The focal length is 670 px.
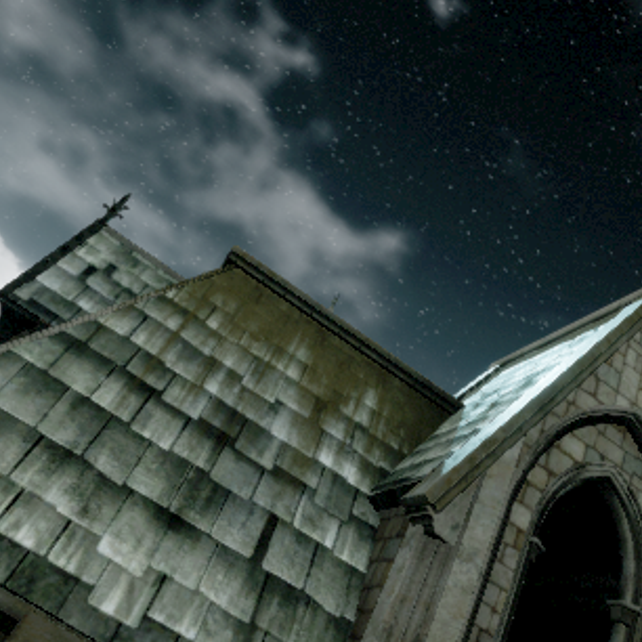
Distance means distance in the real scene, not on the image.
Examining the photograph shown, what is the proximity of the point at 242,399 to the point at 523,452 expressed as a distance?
14.1 feet

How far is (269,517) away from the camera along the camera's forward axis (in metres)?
9.78

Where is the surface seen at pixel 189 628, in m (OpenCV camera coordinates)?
(-1.41, 3.44, 8.40)

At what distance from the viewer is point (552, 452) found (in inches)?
377

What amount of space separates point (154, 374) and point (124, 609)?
10.4ft

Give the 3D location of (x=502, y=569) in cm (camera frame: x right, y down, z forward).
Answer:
(235, 312, 876)

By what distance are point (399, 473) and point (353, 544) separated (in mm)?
1256

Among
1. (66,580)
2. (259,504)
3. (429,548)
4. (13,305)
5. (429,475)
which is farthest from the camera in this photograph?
(13,305)

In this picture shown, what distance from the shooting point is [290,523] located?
9.89 metres

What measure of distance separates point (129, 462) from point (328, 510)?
2960 mm

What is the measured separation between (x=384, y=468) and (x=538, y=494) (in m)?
2.87

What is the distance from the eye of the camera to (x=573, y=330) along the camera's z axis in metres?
13.2

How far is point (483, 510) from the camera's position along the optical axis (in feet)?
28.5

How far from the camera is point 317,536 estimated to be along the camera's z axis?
394 inches

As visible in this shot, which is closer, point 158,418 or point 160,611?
point 160,611

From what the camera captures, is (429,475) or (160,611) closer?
(160,611)

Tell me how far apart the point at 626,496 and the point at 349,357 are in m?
5.22

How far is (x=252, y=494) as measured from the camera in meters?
9.88

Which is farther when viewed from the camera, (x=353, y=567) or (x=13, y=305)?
(x=13, y=305)

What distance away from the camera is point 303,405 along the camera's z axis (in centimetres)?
1135

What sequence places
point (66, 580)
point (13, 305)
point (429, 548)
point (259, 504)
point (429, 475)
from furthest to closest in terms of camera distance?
point (13, 305) > point (259, 504) > point (429, 475) > point (429, 548) > point (66, 580)

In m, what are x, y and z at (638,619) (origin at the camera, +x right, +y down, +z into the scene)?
(4.35, 4.03, 9.25)

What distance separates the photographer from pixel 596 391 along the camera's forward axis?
9980mm
